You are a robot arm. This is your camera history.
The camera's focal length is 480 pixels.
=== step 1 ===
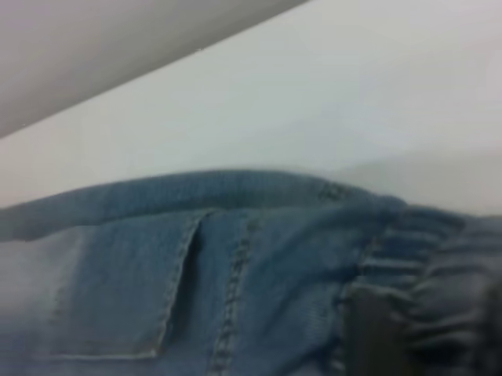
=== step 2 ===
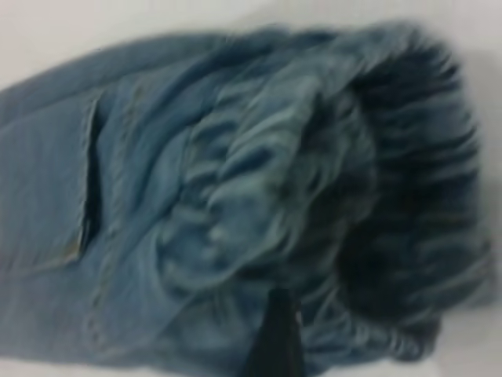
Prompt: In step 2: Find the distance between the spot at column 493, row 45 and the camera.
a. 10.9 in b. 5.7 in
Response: b. 5.7 in

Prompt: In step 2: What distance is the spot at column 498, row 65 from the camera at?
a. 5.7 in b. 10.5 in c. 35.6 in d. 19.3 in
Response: a. 5.7 in

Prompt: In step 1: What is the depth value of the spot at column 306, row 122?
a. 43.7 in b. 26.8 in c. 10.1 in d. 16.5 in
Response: c. 10.1 in

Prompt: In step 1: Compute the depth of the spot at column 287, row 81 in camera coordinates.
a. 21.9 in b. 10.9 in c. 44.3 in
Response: b. 10.9 in

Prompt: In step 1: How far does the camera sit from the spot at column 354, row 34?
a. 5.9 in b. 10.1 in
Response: b. 10.1 in

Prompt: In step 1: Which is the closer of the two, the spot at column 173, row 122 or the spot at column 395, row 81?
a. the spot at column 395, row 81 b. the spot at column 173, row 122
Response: a. the spot at column 395, row 81

